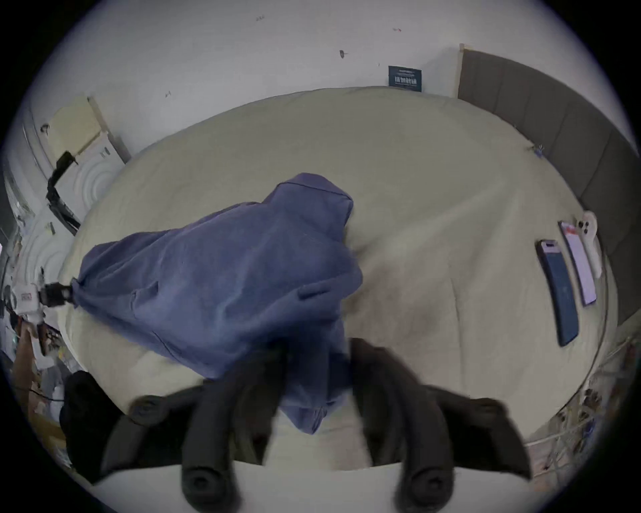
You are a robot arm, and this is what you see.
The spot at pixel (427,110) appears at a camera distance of 36.4 centimeters.
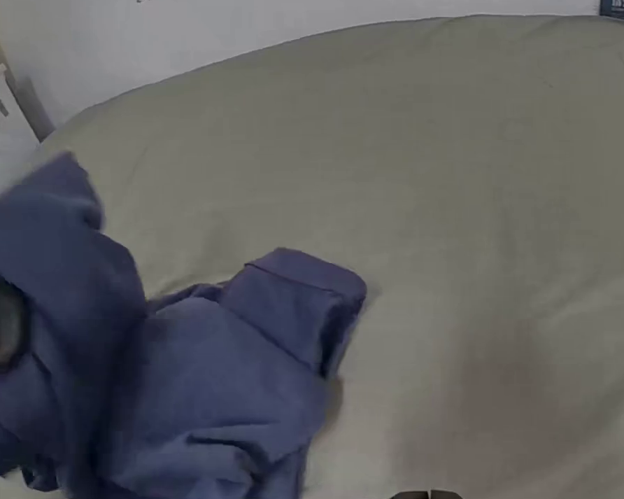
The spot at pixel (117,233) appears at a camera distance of 43.2 centimeters.
